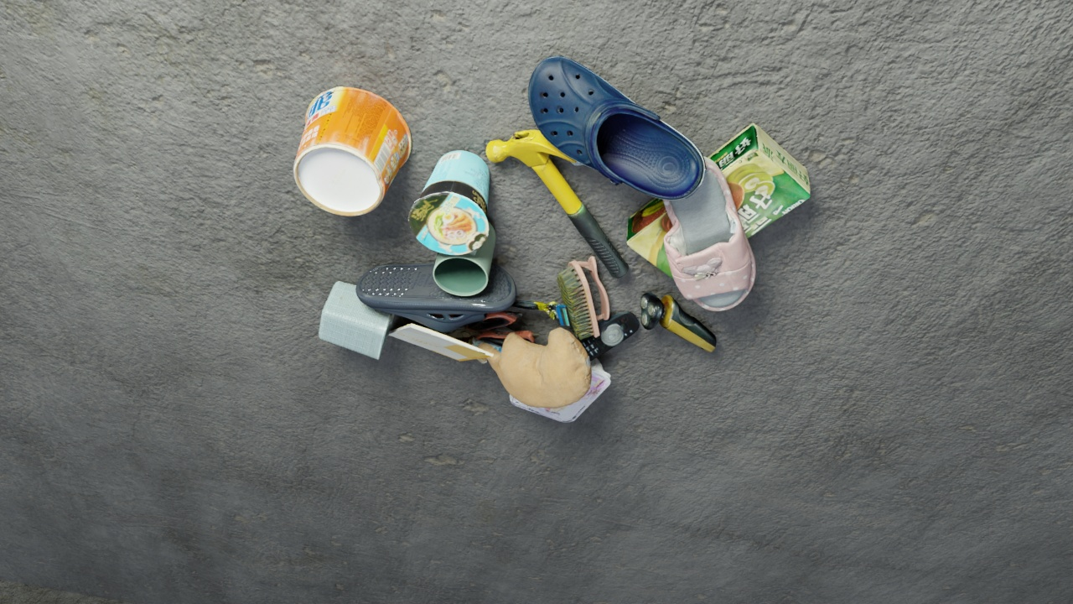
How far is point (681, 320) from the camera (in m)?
1.245
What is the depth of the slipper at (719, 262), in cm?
104.9
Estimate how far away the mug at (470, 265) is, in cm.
114.5
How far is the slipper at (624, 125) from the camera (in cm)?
94.1
